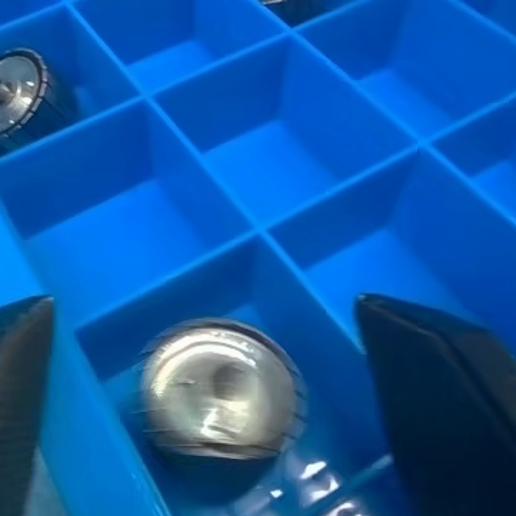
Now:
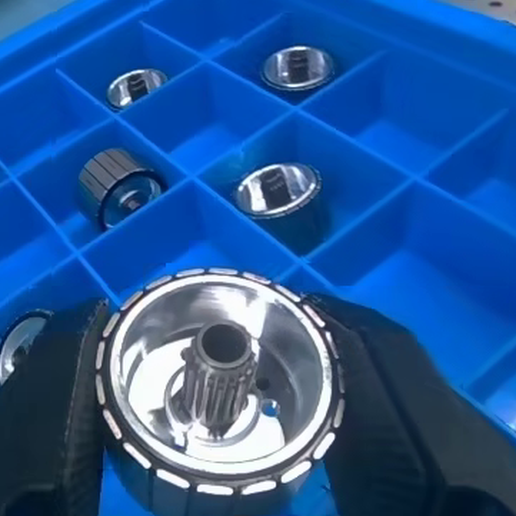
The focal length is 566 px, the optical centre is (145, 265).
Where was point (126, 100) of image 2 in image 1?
out of view
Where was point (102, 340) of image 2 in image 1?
on the gripper
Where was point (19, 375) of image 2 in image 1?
on the gripper
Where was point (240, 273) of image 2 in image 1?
moved
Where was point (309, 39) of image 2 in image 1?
out of view
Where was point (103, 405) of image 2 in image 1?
on the gripper
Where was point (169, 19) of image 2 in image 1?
out of view
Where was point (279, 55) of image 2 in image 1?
out of view
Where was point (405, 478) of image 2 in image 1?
on the gripper
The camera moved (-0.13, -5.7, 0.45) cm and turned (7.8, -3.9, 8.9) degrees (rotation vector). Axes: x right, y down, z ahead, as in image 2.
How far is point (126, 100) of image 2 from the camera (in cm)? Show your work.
Match in image 1: out of view, so can't triangulate
Estimated depth ~ 27.9 cm
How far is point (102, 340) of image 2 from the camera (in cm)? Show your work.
Match in image 1: it moves with the camera, so can't triangulate
Estimated depth ~ 8.3 cm
